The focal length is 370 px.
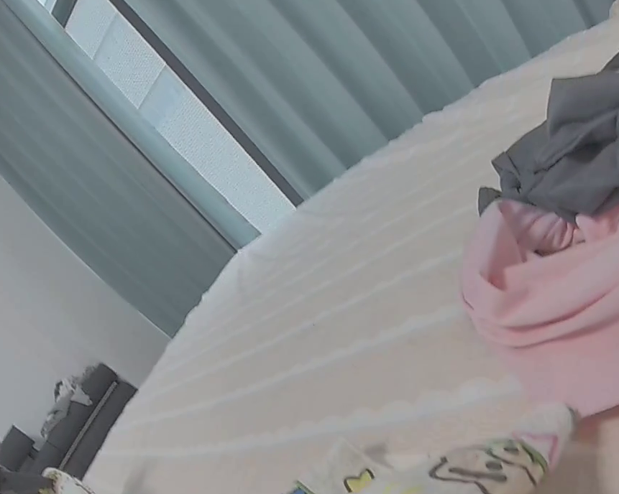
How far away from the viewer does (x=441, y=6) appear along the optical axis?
1127mm

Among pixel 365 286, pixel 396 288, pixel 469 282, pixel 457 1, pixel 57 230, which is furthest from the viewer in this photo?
pixel 57 230

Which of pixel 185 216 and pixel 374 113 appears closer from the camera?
pixel 374 113

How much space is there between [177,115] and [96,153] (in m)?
0.55

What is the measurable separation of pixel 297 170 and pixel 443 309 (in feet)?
4.81

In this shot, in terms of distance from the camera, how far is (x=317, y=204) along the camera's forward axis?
1065mm

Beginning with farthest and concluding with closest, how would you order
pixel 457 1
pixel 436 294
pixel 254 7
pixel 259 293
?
pixel 254 7 → pixel 457 1 → pixel 259 293 → pixel 436 294

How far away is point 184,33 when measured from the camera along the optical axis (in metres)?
1.50

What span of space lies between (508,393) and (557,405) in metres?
0.04

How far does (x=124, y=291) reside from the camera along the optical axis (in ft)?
8.35

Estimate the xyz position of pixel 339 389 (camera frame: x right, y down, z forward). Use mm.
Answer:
(21, 109, 272)

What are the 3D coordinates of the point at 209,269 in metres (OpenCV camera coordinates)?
(-0.567, 0.116, 2.138)

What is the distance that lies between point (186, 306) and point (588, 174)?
2466mm

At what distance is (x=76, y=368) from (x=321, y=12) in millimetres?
2463

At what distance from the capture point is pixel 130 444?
0.65 m

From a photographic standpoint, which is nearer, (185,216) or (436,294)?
(436,294)

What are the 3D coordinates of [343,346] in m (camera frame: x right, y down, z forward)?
(0.029, 0.087, 0.319)

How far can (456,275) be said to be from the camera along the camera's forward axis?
10.89 inches

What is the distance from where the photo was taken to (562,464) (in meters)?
0.11

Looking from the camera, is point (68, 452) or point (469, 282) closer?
point (469, 282)

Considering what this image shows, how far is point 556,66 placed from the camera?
0.56 meters

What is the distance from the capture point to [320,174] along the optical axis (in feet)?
5.33

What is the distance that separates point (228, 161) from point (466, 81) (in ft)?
3.62
